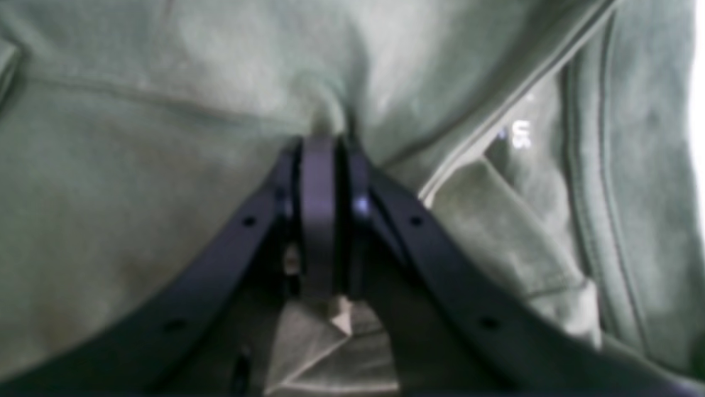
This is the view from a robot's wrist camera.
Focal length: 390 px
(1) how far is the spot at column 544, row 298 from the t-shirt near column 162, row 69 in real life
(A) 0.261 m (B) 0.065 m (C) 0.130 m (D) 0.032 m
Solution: C
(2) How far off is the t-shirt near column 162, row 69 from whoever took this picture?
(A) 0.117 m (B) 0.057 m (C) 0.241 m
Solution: A
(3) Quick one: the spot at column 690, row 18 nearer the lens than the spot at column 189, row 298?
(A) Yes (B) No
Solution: B
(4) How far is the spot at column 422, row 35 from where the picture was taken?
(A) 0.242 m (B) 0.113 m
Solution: B
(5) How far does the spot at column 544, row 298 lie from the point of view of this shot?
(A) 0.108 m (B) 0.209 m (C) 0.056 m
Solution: A
